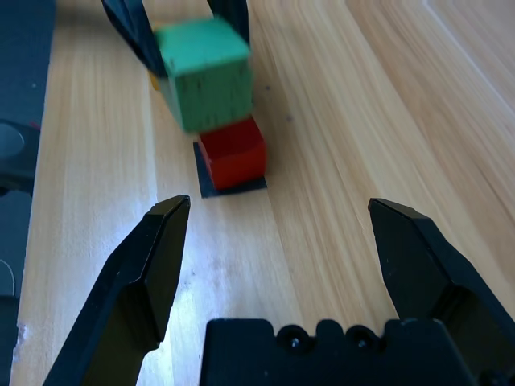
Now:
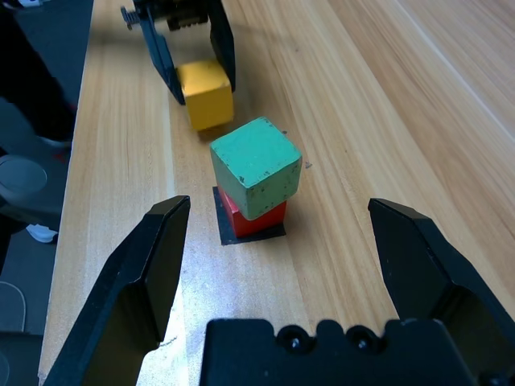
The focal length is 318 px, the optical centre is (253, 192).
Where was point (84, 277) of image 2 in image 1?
[62, 232]
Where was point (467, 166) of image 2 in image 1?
[450, 119]
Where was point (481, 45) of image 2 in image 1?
out of view
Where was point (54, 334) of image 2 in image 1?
[32, 287]
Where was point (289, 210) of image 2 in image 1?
[269, 160]
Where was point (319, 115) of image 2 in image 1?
[303, 69]
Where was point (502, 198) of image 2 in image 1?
[483, 149]
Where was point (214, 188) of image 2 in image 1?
[194, 144]
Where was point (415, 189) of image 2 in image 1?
[398, 142]
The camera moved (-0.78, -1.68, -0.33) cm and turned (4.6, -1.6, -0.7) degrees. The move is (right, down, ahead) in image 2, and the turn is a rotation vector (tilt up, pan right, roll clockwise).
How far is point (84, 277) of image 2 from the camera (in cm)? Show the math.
Same point in image 1: (62, 232)
Lens distortion: small
With the camera's turn undone = (62, 232) rotated by (-4.6, 1.6, 0.7) degrees = (71, 255)
Shift in y = 255 − 277 = -22 px
Pixels from centre = 255 − 192 = 63 px
Depth = (focal length × move down − pixels from centre × move ahead) ÷ shift = (318 × (-1.68) − 63 × (-0.33)) ÷ (-22) = (-534.24 − (-20.79)) ÷ (-22) = -513.45 ÷ (-22) = 23.3 cm
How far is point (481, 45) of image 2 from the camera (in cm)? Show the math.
Same point in image 1: out of view, so can't triangulate
Estimated depth ≈ 37.4 cm
